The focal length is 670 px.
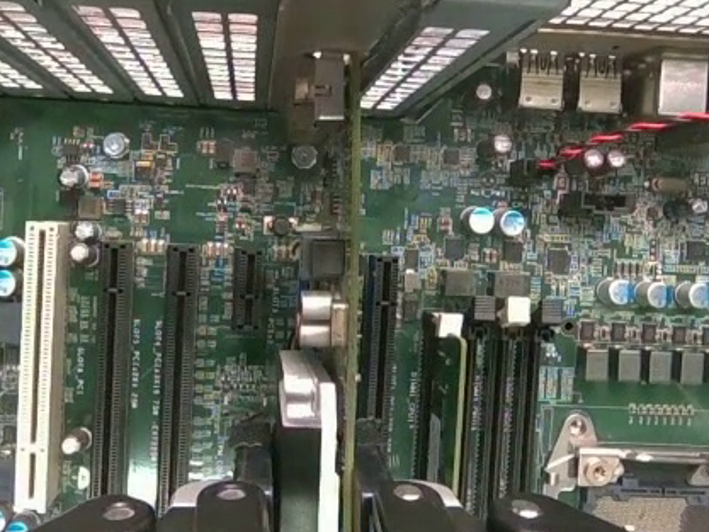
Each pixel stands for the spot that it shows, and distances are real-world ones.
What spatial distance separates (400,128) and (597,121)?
0.06 m

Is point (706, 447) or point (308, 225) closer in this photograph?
point (308, 225)

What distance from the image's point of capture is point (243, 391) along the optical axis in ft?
0.69

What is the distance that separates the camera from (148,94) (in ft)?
0.60

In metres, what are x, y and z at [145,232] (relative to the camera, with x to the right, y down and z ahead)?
(-0.065, -0.011, 0.202)

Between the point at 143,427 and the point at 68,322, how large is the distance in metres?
0.04

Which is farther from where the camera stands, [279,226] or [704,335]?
[704,335]

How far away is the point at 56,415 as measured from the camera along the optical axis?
196 millimetres

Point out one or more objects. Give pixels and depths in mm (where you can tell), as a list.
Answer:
- green motherboard (179, 186): 203 mm
- gpu (327, 381)

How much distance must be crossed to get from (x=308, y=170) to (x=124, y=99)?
2.37 inches

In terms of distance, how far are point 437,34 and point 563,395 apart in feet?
0.47

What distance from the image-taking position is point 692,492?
0.763 feet

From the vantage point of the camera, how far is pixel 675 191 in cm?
22.8

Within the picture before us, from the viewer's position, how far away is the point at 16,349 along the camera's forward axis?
7.78 inches

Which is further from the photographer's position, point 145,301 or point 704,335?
point 704,335

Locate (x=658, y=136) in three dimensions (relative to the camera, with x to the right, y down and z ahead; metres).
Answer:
(0.097, -0.042, 0.224)

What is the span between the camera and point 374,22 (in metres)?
0.11

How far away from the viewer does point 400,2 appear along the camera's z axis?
0.344 feet
